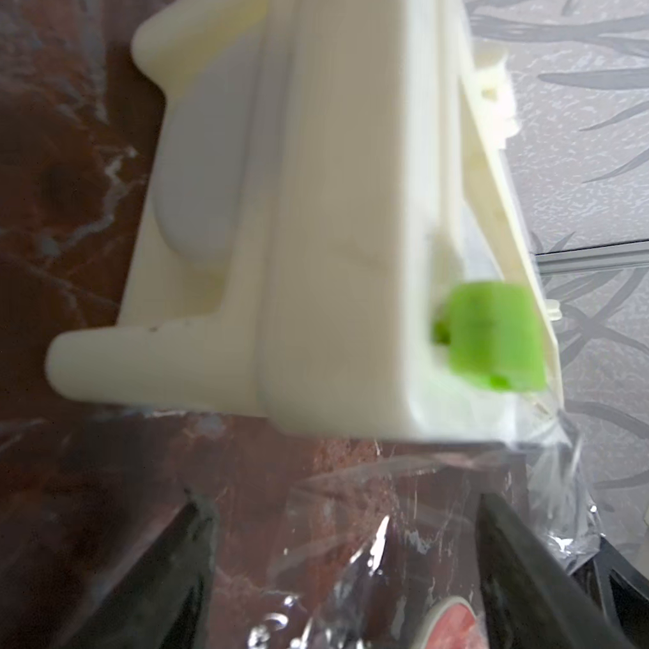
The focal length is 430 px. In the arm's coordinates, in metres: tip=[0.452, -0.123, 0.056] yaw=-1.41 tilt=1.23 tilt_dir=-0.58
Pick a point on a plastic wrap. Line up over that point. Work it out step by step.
Plastic wrap: pixel (375, 546)
Spot straight below the gripper: (201, 498)
Offset right in the picture ~ 0.113 m
Offset up in the picture ~ -0.035 m
Picture right, in the arm's axes = (cos(yaw), sin(yaw)) = (cos(-1.41), sin(-1.41)) = (0.160, -0.987)
Picture up, in the arm's axes = (-sin(yaw), cos(yaw)) = (0.987, 0.160)
Move = offset right * picture right + offset up * picture up = 0.113 * (0.160, -0.987) + (-0.035) * (0.987, 0.160) = (-0.016, -0.117) m
Goal = tip + move = (0.452, -0.123) + (-0.016, -0.117) = (0.436, -0.240) m
Distance to move = sqrt((-0.016)**2 + (-0.117)**2) = 0.118 m
Lined up to begin with (within 0.02 m)? 0.118 >= 0.02, so no
